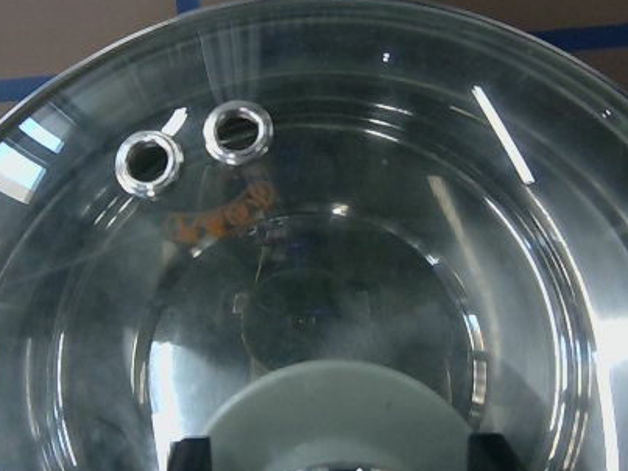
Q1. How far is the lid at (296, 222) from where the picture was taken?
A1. 274 mm

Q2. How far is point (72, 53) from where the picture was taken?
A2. 306 mm

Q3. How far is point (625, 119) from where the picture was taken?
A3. 181 mm

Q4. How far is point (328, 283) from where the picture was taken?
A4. 282 mm

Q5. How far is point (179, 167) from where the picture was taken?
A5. 232 mm

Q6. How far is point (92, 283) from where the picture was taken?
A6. 245 mm

